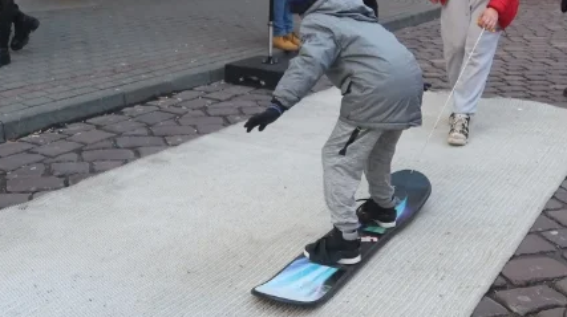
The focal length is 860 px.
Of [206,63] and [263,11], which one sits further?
[263,11]

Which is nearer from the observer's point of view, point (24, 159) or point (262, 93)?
point (24, 159)

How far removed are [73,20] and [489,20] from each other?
5.33 meters

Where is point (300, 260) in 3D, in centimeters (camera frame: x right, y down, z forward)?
(7, 41, 356)

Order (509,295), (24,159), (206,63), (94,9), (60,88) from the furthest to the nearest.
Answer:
(94,9), (206,63), (60,88), (24,159), (509,295)

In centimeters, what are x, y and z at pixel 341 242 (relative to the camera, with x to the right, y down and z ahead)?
(24, 34, 354)

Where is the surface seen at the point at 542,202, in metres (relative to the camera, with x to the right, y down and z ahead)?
(1.34, 0.23, 4.43)

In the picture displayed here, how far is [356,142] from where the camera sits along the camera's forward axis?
11.3 ft

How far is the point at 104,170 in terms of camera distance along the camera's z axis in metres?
4.78

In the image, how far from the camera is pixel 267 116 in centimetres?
316

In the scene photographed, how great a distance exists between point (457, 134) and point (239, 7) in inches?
244

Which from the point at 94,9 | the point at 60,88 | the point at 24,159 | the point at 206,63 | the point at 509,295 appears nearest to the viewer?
the point at 509,295

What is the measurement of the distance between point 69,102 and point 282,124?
1.39 m

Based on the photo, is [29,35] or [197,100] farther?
[29,35]

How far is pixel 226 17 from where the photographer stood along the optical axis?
1006 cm

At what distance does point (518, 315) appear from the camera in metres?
3.26

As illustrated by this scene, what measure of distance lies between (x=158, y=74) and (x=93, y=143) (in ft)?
5.02

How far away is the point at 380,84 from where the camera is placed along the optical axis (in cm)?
336

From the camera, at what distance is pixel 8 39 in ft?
22.1

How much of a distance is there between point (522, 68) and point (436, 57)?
2.87 ft

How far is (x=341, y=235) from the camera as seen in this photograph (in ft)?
11.6

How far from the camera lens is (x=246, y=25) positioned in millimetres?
9539

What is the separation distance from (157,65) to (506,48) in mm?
4382
